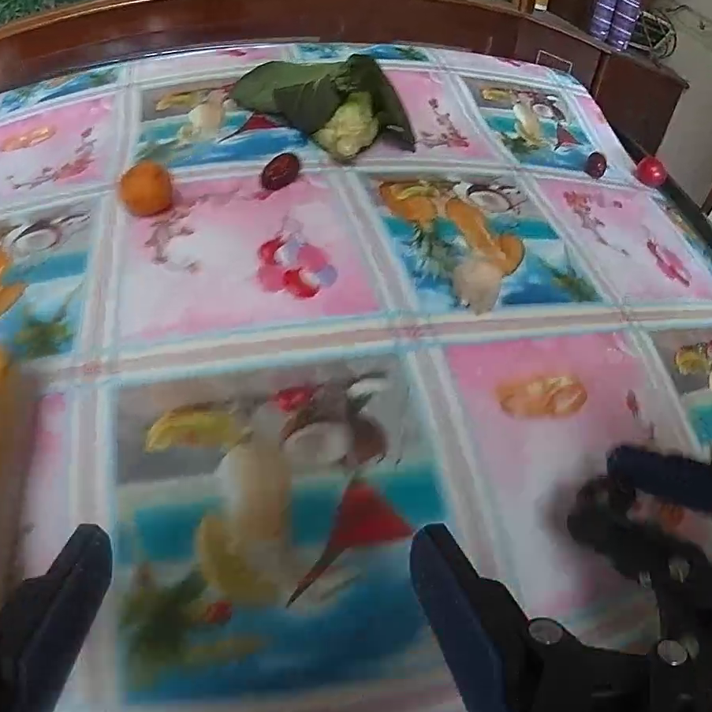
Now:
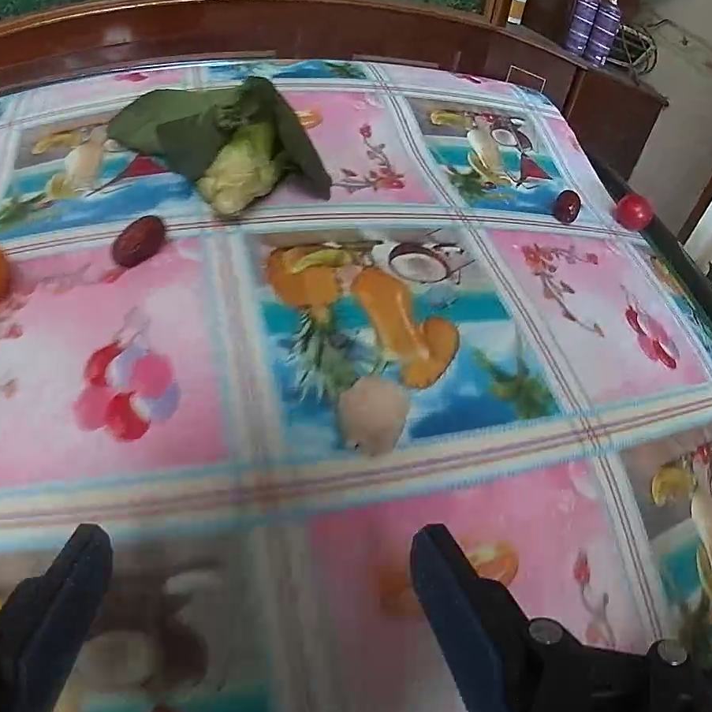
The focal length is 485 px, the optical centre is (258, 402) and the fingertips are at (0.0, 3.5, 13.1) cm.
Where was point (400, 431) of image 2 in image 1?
[495, 299]
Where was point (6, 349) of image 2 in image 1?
[181, 243]
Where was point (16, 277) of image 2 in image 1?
[175, 195]
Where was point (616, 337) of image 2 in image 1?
[640, 259]
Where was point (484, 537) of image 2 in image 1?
[560, 371]
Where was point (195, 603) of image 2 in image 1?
[374, 401]
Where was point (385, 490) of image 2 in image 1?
[491, 334]
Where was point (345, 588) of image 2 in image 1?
[475, 393]
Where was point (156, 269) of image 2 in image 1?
[296, 192]
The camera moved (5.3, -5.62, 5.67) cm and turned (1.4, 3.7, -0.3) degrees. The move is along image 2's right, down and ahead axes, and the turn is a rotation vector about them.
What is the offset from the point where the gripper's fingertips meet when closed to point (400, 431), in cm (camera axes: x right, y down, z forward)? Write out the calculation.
Match in image 1: (495, 299)
Lens distortion: too large to triangulate
Depth by eye ≈ 16.3 cm
Right of the camera = (x - centre x) · depth / focal length = (400 - 258) · 16.3 / 485 = 4.8 cm
Down from the camera = (y - centre y) · depth / focal length = (431 - 402) · 16.3 / 485 = 1.0 cm
From the fingertips = (right, down, depth) - fingertips = (4.8, 1.0, 16.3) - (0.0, 3.5, 13.1) = (4.8, -2.5, 3.2) cm
If I closed now, would that point be between the fingertips? no
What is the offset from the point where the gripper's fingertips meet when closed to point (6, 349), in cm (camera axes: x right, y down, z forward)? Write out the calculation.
Match in image 1: (181, 243)
Lens distortion: too large to triangulate
Depth by eye ≈ 18.8 cm
Right of the camera ≈ -10.9 cm
Down from the camera ≈ -2.3 cm
From the fingertips = (right, down, depth) - fingertips = (-10.9, -2.3, 18.8) - (0.0, 3.5, 13.1) = (-10.9, -5.8, 5.7) cm
If I closed now, would that point be between the fingertips? no
